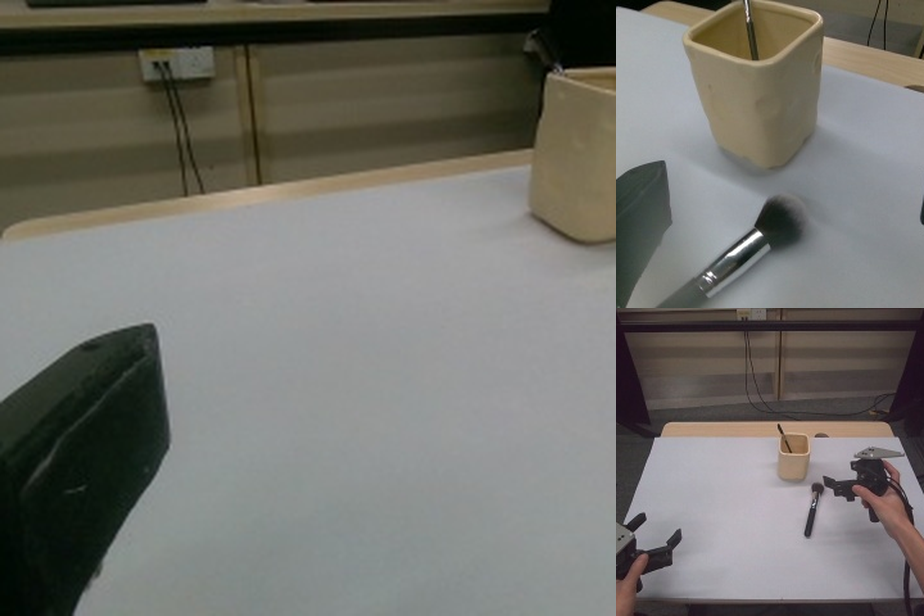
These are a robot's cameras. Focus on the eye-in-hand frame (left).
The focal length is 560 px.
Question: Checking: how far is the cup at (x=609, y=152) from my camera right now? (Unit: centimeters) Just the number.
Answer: 34.7

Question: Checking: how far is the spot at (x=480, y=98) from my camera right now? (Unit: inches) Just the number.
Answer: 67.5

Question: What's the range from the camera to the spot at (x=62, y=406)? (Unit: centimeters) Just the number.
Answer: 7.1

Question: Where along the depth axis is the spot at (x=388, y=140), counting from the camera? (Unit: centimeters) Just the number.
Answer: 169.1

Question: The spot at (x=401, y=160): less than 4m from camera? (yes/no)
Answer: Yes

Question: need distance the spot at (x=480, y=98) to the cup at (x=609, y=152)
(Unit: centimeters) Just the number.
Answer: 152.0

